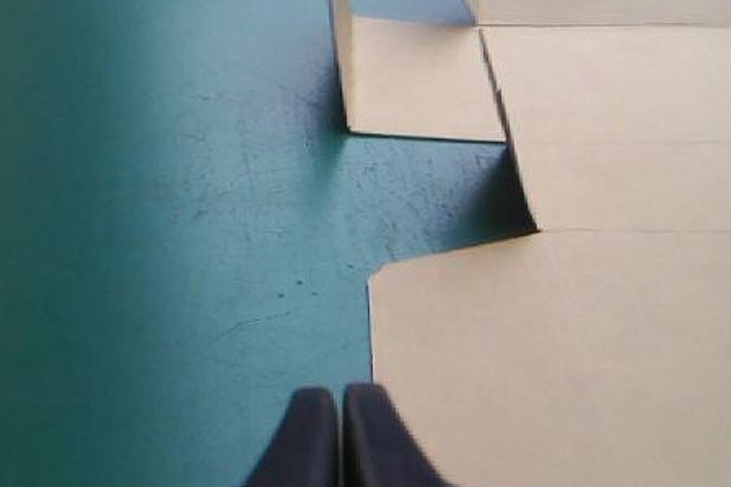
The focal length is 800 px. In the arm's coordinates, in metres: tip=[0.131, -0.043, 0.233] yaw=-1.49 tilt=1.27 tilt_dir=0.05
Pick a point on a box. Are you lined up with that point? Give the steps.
Box: pixel (632, 341)
Where the gripper would land if lowered vertically: below the picture
Error right in the picture ≈ 0.161 m
Error up in the picture ≈ 0.197 m
Picture right, in the arm's axes = (cos(yaw), sin(yaw)) = (cos(-1.49), sin(-1.49)) = (0.081, -0.997)
Picture up, in the arm's axes = (-sin(yaw), cos(yaw)) = (0.997, 0.081)
Move = error right * picture right + error up * picture up = 0.161 * (0.081, -0.997) + 0.197 * (0.997, 0.081) = (0.209, -0.145) m
Target = tip + move = (0.131, -0.043) + (0.209, -0.145) = (0.340, -0.188) m
Distance to move = sqrt(0.209^2 + (-0.145)^2) = 0.254 m
Lined up (within 0.02 m)? 0.254 >= 0.02, so no
